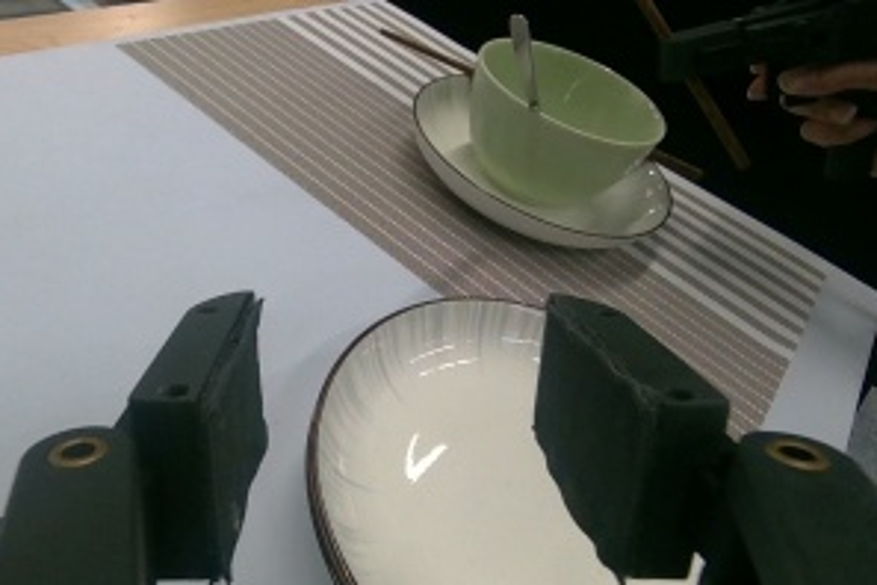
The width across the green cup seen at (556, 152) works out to 10.3 cm.
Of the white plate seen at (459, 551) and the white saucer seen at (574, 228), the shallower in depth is the white plate.
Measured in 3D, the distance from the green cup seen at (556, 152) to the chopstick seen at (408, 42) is 24.0 cm.
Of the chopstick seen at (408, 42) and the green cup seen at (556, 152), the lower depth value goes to the green cup.
